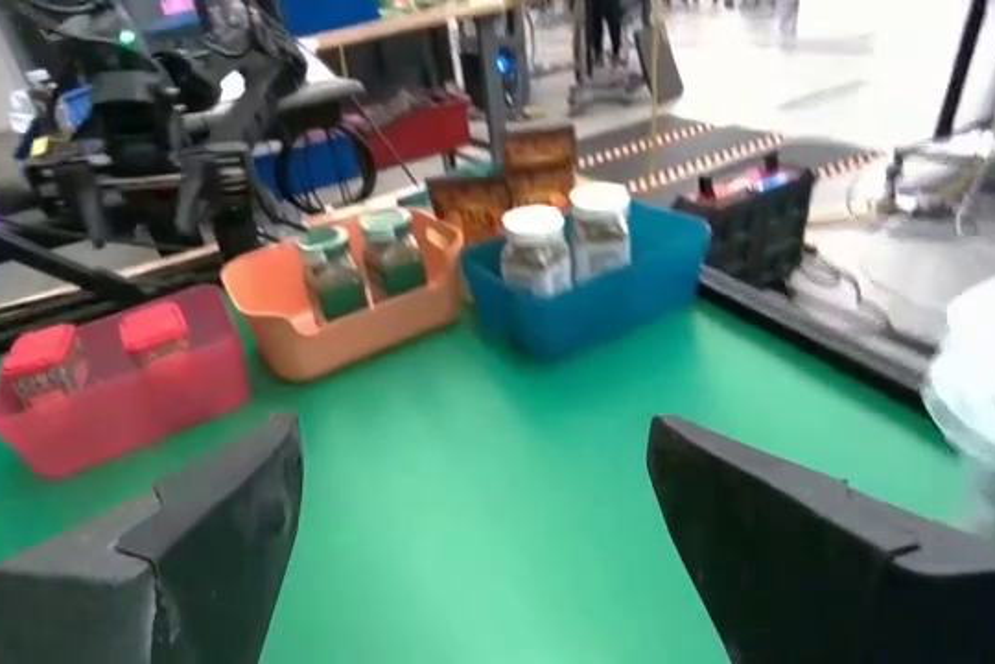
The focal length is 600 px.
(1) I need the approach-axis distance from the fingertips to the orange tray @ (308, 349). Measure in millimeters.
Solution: ~358 millimeters.
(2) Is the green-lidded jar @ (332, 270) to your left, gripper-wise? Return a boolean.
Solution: True
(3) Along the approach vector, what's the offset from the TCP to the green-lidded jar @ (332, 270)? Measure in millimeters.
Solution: ~378 millimeters.
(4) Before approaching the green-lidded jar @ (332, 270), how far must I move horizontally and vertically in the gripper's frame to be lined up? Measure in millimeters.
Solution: 85 millimeters left / 65 millimeters down.
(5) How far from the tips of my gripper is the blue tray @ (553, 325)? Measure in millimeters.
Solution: ~358 millimeters.
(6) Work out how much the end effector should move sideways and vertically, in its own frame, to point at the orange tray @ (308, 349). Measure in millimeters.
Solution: 105 millimeters left / 126 millimeters down.
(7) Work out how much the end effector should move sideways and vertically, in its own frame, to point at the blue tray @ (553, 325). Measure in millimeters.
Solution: 88 millimeters right / 96 millimeters down.
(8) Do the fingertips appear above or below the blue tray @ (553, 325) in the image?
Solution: Below.
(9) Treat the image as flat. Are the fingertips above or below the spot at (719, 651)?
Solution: Above.
